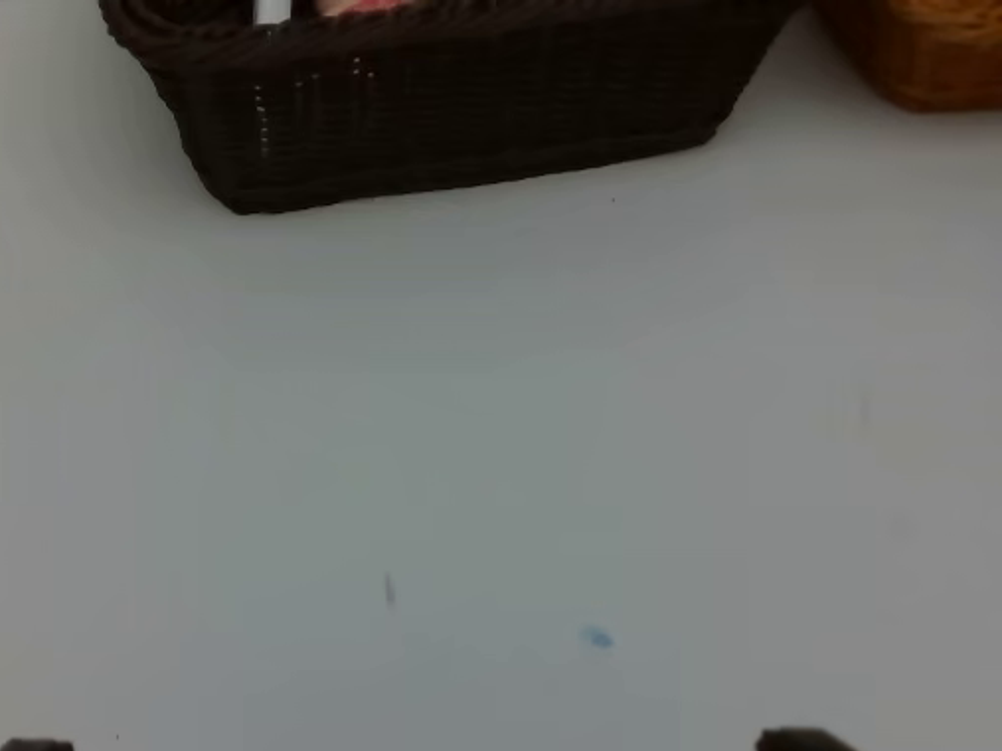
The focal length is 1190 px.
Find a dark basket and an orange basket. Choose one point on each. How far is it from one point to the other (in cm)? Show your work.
Dark basket: pixel (451, 119), depth ≈ 50.4 cm
Orange basket: pixel (923, 50), depth ≈ 53.6 cm
Offset in the image plane ≈ 21.5 cm
Depth offset = 53.6 - 50.4 = 3.2 cm
Straight-line distance = √(offset in the image plane² + depth offset²) = √(21.5² + 3.2²) = 21.7 cm
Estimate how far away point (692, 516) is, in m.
0.447
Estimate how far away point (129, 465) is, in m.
0.456
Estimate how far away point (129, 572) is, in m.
0.426
